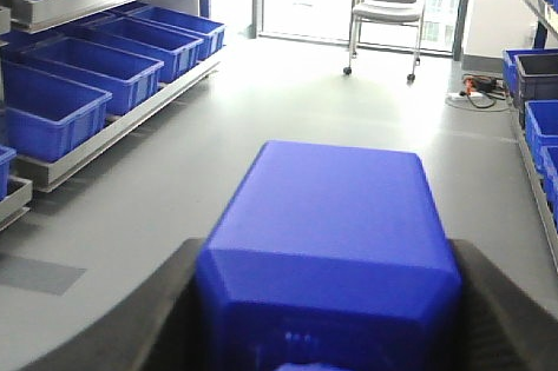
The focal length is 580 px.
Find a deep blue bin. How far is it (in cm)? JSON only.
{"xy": [326, 267], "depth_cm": 9.2}
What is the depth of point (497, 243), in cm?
207.6
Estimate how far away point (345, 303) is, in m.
0.09
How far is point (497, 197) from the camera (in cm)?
241.0
